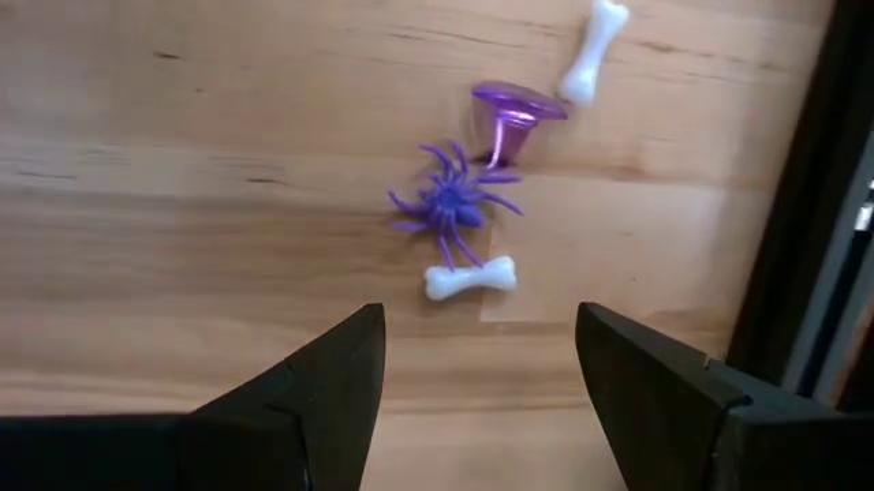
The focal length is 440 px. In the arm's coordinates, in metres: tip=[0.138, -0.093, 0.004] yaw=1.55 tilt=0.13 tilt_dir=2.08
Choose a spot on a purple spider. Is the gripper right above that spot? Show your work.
Purple spider: at (455, 202)
Going straight down, the gripper lands at: (476, 294)
Error right in the picture ≈ -0.007 m
Error up in the picture ≈ 0.027 m
Picture right, in the arm's axes = (cos(yaw), sin(yaw)) = (cos(1.55), sin(1.55)) = (0.021, 1.000)
Picture up, in the arm's axes = (-sin(yaw), cos(yaw)) = (-1.000, 0.021)
Move = error right × picture right + error up × picture up = -0.007 × (0.021, 1.000) + 0.027 × (-1.000, 0.021) = (-0.027, -0.006) m
New position = tip + move = (0.138, -0.093) + (-0.027, -0.006) = (0.111, -0.099) m
Length of the move = √((-0.027)² + (-0.006)²) = 0.028 m
Lined up (within 0.02 m)? 0.028 ≥ 0.02, so no
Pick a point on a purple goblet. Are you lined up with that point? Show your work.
Purple goblet: at (512, 116)
Going straight down, the gripper lands at: (476, 294)
Error right in the picture ≈ 0.007 m
Error up in the picture ≈ 0.048 m
Picture right, in the arm's axes = (cos(yaw), sin(yaw)) = (cos(1.55), sin(1.55)) = (0.021, 1.000)
Picture up, in the arm's axes = (-sin(yaw), cos(yaw)) = (-1.000, 0.021)
Move = error right × picture right + error up × picture up = 0.007 × (0.021, 1.000) + 0.048 × (-1.000, 0.021) = (-0.048, 0.008) m
New position = tip + move = (0.138, -0.093) + (-0.048, 0.008) = (0.090, -0.085) m
Length of the move = √((-0.048)² + 0.008²) = 0.049 m
Lined up (within 0.02 m)? 0.049 ≥ 0.02, so no
